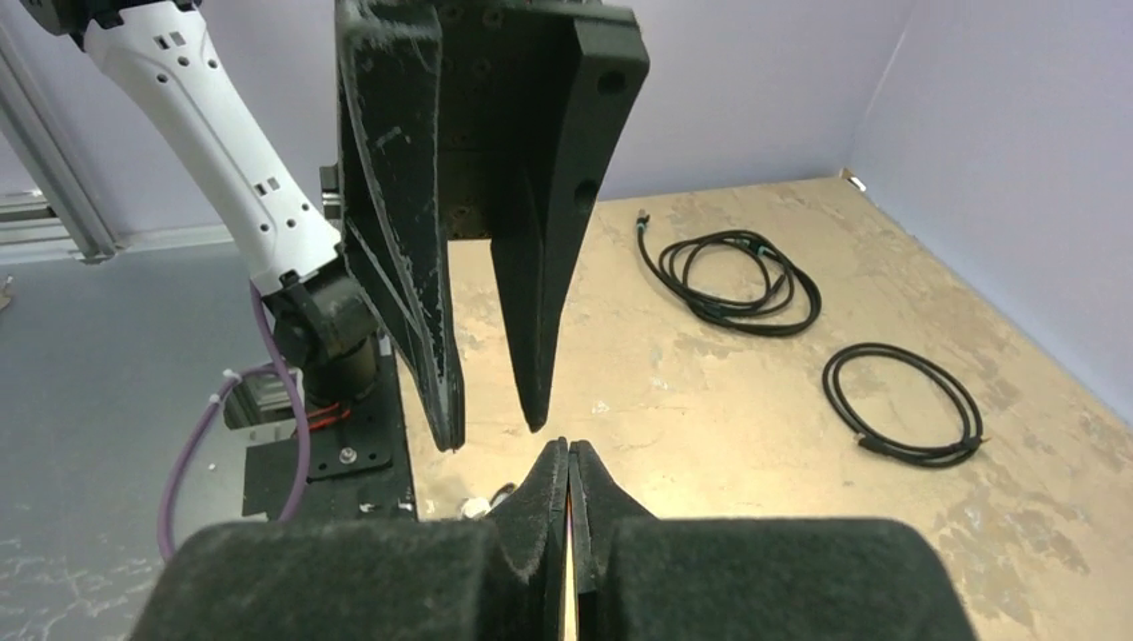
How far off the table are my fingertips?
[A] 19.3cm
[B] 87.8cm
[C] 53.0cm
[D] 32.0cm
[D]
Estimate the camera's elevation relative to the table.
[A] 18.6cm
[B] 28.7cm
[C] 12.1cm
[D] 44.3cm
[D]
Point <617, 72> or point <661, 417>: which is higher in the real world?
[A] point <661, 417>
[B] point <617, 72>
[B]
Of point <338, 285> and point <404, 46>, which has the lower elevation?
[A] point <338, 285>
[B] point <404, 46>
[A]
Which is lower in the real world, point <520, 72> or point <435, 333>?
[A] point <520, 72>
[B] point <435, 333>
[B]
